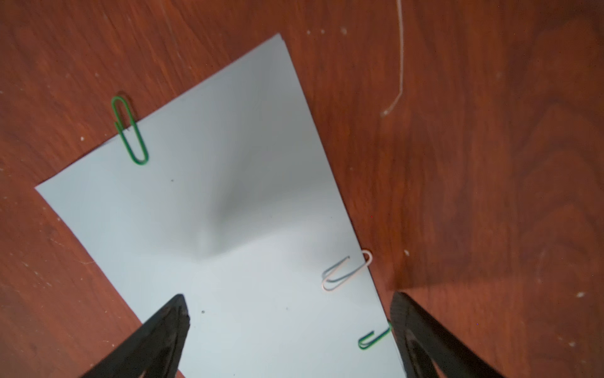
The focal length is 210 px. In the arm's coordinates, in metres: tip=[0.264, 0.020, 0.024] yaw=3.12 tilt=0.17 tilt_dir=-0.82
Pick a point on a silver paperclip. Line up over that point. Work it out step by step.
Silver paperclip: at (346, 271)
Spot straight below the gripper: (296, 279)
Gap right in the image ≈ 0.025 m
Gap up in the image ≈ 0.008 m
Image right, in the arm's axes = (cos(yaw), sin(yaw)) = (cos(3.12), sin(3.12)) = (-1.000, 0.022)
Image up, in the arm's axes = (-sin(yaw), cos(yaw)) = (-0.022, -1.000)
Move = gap right × image right + gap up × image up = 0.025 × (-1.000, 0.022) + 0.008 × (-0.022, -1.000) = (-0.025, -0.007) m
Target = tip + move = (0.264, 0.020) + (-0.025, -0.007) = (0.239, 0.013) m
Distance to move = √((-0.025)² + (-0.007)²) = 0.026 m
Already lined up (within 0.02 m)? 0.026 ≥ 0.02, so no
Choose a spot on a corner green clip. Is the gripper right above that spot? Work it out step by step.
Corner green clip: at (130, 131)
Spot straight below the gripper: (296, 279)
Gap right in the image ≈ -0.075 m
Gap up in the image ≈ 0.068 m
Image right, in the arm's axes = (cos(yaw), sin(yaw)) = (cos(3.12), sin(3.12)) = (-1.000, 0.022)
Image up, in the arm's axes = (-sin(yaw), cos(yaw)) = (-0.022, -1.000)
Move = gap right × image right + gap up × image up = -0.075 × (-1.000, 0.022) + 0.068 × (-0.022, -1.000) = (0.074, -0.070) m
Target = tip + move = (0.264, 0.020) + (0.074, -0.070) = (0.338, -0.050) m
Distance to move = √(0.074² + (-0.070)²) = 0.102 m
Lined up (within 0.02 m)? 0.102 ≥ 0.02, so no
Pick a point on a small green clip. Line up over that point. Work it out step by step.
Small green clip: at (374, 338)
Spot straight below the gripper: (296, 279)
Gap right in the image ≈ 0.044 m
Gap up in the image ≈ -0.033 m
Image right, in the arm's axes = (cos(yaw), sin(yaw)) = (cos(3.12), sin(3.12)) = (-1.000, 0.022)
Image up, in the arm's axes = (-sin(yaw), cos(yaw)) = (-0.022, -1.000)
Move = gap right × image right + gap up × image up = 0.044 × (-1.000, 0.022) + (-0.033) × (-0.022, -1.000) = (-0.043, 0.034) m
Target = tip + move = (0.264, 0.020) + (-0.043, 0.034) = (0.221, 0.054) m
Distance to move = √((-0.043)² + 0.034²) = 0.055 m
Already lined up (within 0.02 m)? 0.055 ≥ 0.02, so no
